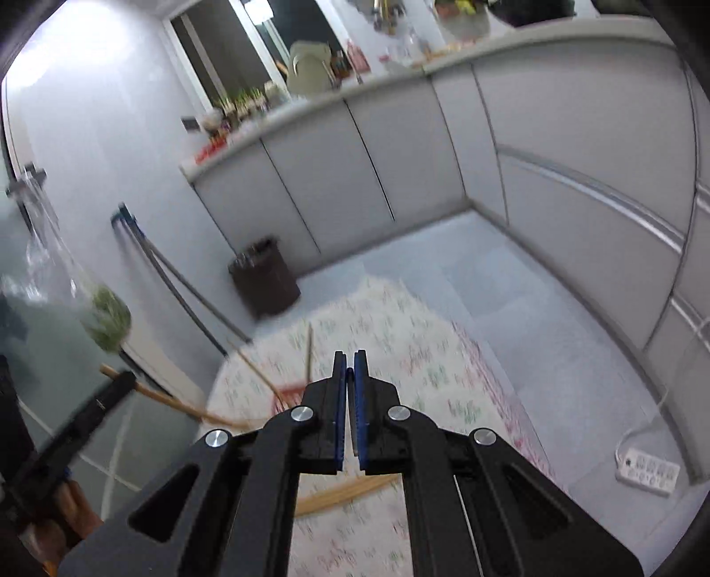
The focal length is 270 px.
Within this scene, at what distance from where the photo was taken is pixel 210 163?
1.022 metres

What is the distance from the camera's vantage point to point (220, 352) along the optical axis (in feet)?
2.817

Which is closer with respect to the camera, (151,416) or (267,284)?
(151,416)

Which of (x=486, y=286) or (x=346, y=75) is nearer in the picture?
(x=486, y=286)

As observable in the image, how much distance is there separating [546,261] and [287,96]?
1652 millimetres

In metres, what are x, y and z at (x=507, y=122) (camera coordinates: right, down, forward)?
(0.475, -0.518, 0.606)

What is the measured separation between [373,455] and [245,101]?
6.254ft

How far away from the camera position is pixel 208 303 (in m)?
0.787

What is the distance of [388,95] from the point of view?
3.098 feet

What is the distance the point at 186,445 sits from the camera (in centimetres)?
50.0

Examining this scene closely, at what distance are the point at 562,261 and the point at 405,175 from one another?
31.29 inches

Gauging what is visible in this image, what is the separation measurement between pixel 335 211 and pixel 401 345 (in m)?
0.916

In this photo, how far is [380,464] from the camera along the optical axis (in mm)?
67

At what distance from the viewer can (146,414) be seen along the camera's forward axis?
0.429 meters

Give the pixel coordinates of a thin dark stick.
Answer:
(351,377)

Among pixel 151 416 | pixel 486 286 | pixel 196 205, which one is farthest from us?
pixel 196 205

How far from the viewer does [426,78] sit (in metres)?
0.896

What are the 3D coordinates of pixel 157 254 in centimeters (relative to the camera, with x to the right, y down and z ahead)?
(-59.1, -12.0, 68.1)
